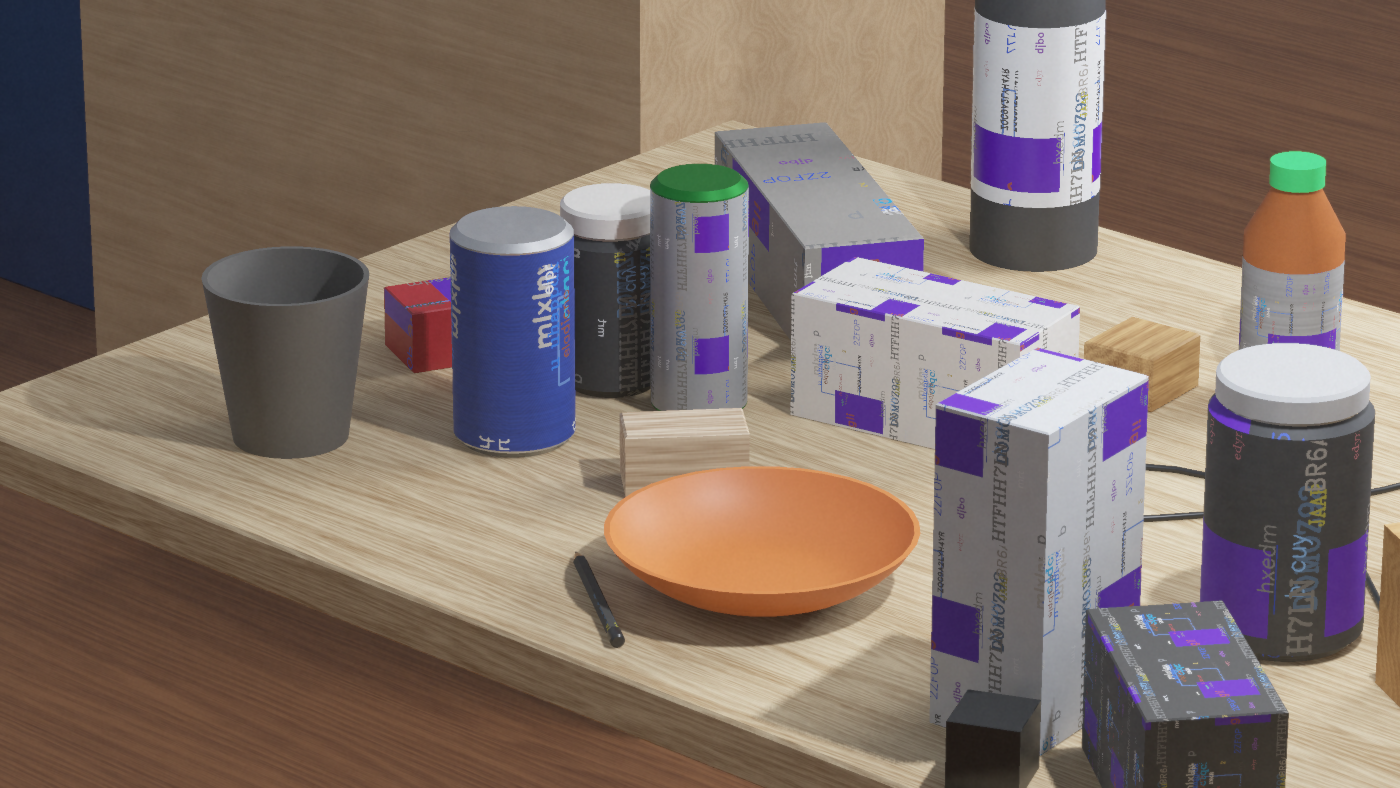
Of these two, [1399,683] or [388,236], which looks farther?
[388,236]

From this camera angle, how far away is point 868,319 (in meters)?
2.70

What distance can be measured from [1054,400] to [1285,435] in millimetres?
138

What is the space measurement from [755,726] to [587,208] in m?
0.44

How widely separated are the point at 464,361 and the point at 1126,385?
0.46 metres

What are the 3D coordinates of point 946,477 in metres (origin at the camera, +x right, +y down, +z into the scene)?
(0.115, 0.039, 2.341)

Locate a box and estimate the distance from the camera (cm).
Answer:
(1178, 701), 224.9 cm

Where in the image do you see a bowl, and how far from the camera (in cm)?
(761, 538), 258.2 cm

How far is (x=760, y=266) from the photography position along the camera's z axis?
2.90 meters

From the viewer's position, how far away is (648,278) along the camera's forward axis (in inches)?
108.17

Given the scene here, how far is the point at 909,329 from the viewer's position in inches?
105.76

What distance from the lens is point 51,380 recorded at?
9.171ft

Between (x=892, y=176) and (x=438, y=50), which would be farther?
(x=438, y=50)

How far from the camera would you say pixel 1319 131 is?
501.8 centimetres

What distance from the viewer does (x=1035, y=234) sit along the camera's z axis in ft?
9.66

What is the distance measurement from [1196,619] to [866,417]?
42.5cm

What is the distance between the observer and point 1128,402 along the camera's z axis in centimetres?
235.3

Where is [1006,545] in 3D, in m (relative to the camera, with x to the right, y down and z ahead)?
(0.142, 0.070, 2.332)
